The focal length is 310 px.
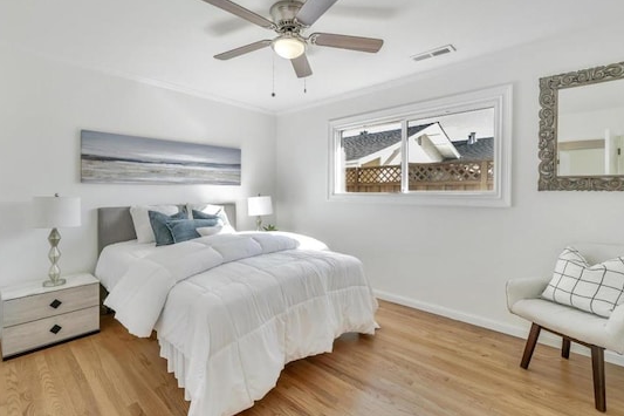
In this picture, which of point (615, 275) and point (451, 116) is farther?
point (451, 116)

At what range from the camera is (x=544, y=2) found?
2012mm

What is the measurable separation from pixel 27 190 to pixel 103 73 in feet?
4.38

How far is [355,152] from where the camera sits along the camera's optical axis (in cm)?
404

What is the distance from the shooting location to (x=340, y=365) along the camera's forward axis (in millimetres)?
2284

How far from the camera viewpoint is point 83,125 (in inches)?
116

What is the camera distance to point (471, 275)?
2.99 meters

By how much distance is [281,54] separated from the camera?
2.08m

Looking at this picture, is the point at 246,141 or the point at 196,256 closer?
the point at 196,256

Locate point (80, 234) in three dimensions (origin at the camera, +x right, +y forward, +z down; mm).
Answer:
(-2247, 2937, 257)

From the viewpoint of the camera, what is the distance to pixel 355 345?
8.46 feet

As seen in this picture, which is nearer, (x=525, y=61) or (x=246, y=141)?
(x=525, y=61)

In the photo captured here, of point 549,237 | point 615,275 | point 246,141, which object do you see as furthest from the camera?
point 246,141

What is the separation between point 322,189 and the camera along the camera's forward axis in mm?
4223

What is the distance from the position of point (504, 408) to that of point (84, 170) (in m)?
3.85

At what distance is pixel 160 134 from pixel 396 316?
10.8 feet

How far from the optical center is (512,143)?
8.86ft

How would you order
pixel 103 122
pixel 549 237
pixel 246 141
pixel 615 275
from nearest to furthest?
pixel 615 275 < pixel 549 237 < pixel 103 122 < pixel 246 141

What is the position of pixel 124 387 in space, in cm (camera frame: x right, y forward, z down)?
(-120, 198, 114)

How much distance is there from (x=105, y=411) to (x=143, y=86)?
303 centimetres

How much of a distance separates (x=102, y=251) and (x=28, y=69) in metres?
1.74

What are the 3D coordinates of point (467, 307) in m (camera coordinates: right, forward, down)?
(1.50, 3.02, 0.96)

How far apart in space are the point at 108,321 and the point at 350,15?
11.1 feet
